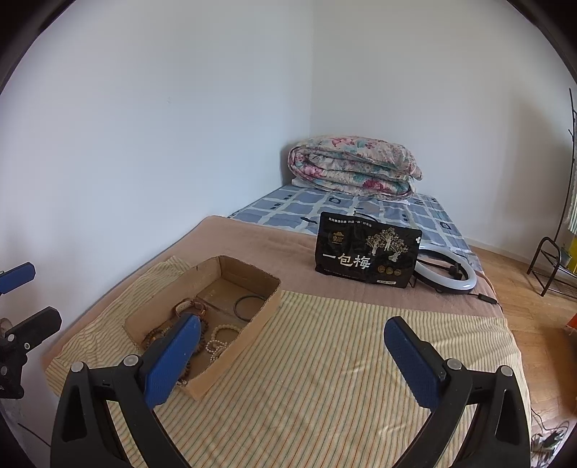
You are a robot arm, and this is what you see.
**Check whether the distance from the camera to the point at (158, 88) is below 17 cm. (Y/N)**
N.

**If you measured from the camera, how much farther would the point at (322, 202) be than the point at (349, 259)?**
53.0 cm.

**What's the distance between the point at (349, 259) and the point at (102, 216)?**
59.4 cm.

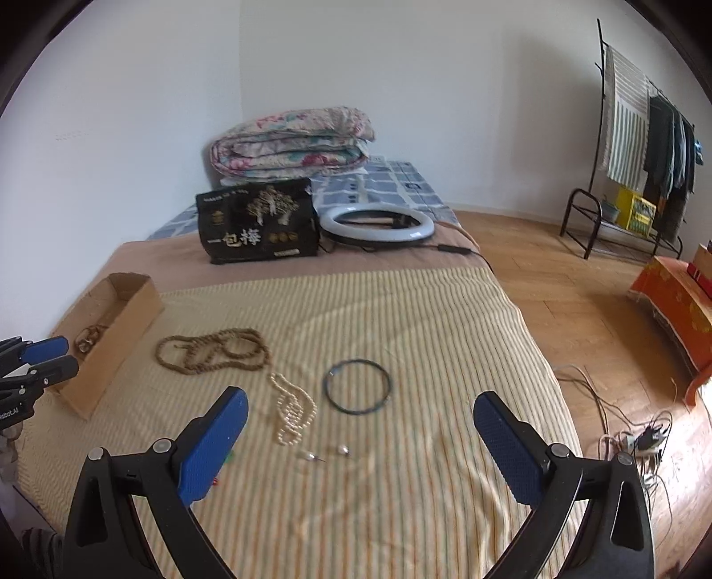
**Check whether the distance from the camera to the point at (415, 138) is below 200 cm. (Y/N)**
Y.

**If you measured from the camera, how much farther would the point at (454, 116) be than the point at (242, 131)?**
33.1 cm.

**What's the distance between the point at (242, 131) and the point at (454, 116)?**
119.1 cm.

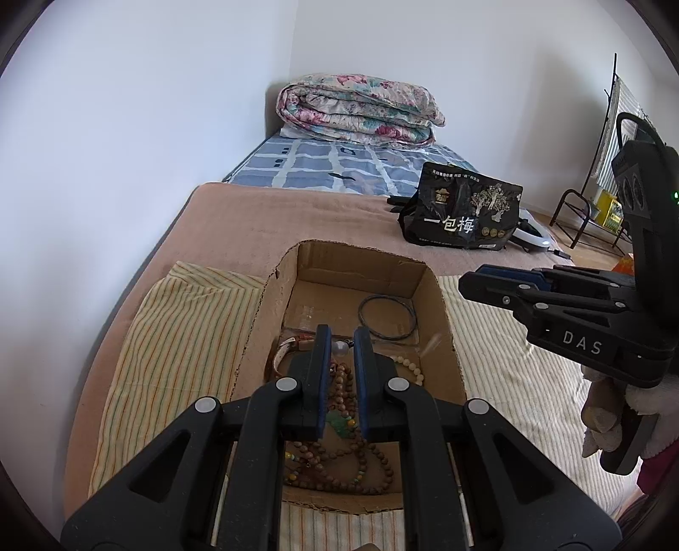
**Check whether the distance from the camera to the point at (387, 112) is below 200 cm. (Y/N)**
Y.

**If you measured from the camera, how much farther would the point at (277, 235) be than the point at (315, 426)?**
35.4 cm.

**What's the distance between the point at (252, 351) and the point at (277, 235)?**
25.6 cm.

